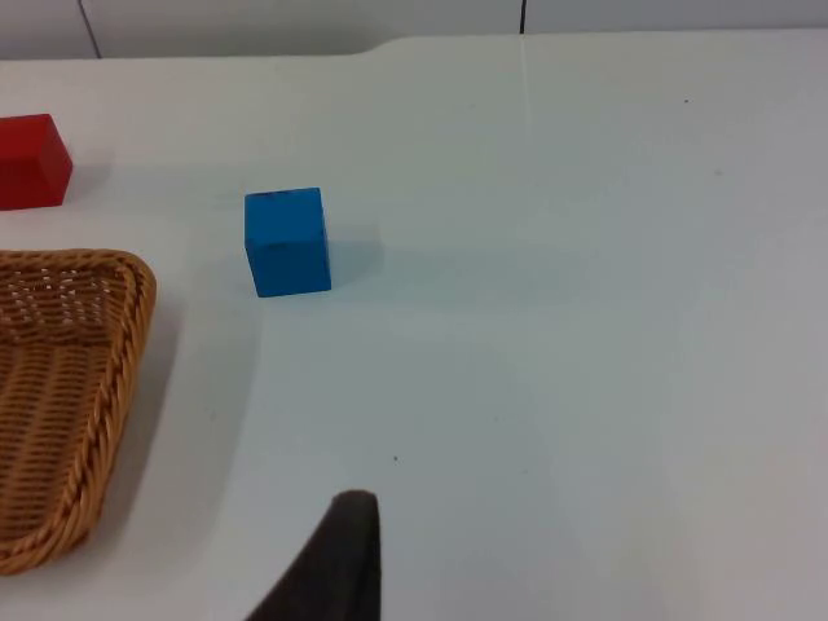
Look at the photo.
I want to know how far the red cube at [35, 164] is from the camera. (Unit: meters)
0.564 m.
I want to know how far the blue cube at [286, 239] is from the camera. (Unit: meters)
0.490 m.
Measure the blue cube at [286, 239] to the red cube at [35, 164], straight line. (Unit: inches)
8.3 in.
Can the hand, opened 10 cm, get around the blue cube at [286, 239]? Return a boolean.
True
